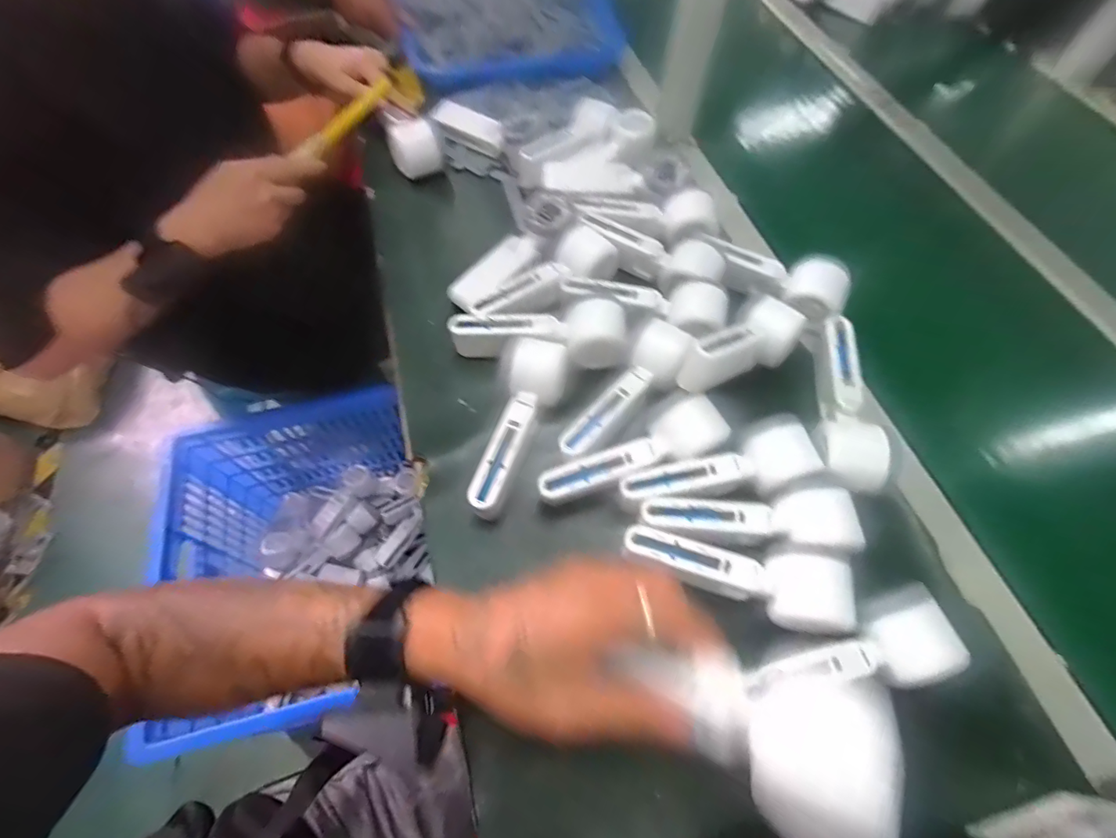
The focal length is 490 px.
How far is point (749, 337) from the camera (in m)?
0.420
